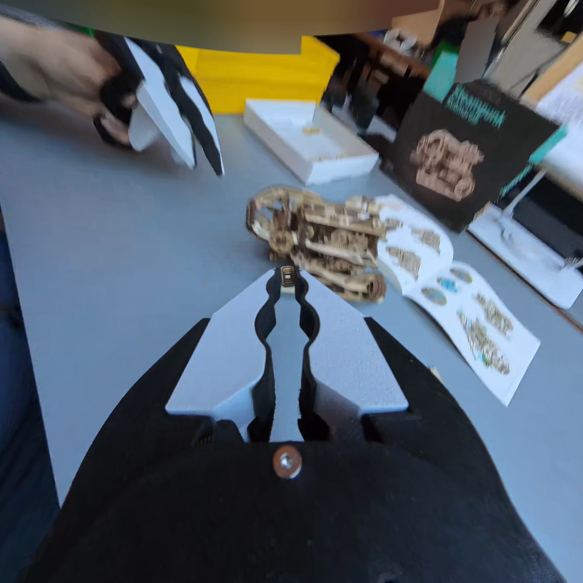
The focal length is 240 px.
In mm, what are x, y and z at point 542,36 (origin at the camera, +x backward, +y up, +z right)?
(-2757, 2870, 2829)

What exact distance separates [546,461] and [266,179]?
445 millimetres

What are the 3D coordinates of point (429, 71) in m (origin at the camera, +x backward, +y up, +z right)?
(-1.401, 1.260, 0.789)

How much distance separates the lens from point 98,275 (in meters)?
0.21

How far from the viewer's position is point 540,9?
2.68 metres

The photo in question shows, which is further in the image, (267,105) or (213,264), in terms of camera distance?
(267,105)

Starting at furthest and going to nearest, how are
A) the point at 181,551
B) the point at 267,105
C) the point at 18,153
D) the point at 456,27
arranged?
the point at 456,27, the point at 267,105, the point at 18,153, the point at 181,551

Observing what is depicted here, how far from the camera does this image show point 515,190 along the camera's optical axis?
3.371 ft

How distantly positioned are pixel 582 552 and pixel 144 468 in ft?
1.12

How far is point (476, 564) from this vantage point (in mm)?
38

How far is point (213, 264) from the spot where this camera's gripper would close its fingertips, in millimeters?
124

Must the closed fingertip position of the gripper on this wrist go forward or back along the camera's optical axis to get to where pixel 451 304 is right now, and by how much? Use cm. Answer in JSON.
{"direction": "forward", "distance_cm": 15.0}

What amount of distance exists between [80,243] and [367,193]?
39.7 cm

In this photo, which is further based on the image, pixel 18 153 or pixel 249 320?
pixel 18 153

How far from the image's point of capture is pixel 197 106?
23.8 centimetres

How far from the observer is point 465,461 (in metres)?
0.05

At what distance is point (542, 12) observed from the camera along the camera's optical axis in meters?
2.69

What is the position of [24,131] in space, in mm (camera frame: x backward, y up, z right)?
(-276, 181, -302)

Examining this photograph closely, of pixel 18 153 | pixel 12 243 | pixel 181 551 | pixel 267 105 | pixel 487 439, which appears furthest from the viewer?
pixel 267 105

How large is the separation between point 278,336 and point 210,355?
5.79 inches

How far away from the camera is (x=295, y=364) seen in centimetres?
21.4

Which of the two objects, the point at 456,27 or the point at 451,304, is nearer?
the point at 451,304

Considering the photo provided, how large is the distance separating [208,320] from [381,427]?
68mm

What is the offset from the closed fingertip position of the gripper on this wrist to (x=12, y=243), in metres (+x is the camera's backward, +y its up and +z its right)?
(-0.049, 0.027, -0.229)

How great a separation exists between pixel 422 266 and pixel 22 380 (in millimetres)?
418

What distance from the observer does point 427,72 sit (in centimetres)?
140.0

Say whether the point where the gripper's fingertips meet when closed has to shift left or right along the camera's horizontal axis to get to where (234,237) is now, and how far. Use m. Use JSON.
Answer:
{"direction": "left", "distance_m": 0.063}
